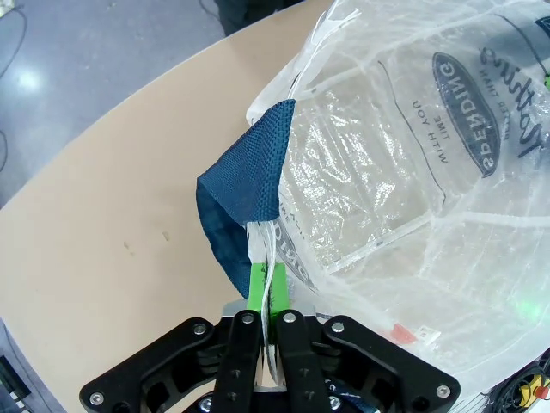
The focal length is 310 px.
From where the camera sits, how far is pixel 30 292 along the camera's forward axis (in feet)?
1.244

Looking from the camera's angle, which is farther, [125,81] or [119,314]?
[125,81]

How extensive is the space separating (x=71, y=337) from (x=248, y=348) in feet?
1.489

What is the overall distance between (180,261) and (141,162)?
0.143 metres

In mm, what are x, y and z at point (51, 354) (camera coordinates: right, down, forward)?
(-373, 240, 384)

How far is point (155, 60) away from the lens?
4.160ft

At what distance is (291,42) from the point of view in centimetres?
39.2

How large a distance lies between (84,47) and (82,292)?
1.455 metres

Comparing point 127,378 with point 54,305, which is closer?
point 127,378

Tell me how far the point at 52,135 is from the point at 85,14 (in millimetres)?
701

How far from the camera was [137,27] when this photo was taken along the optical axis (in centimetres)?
125.5

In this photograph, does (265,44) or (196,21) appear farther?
(196,21)

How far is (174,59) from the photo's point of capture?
127.4cm

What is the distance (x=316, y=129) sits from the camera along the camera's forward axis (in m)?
0.381

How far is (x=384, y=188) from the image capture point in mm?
377

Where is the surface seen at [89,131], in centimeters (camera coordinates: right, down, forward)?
(-26.2, -11.3, 37.9)

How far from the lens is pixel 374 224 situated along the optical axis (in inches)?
15.00
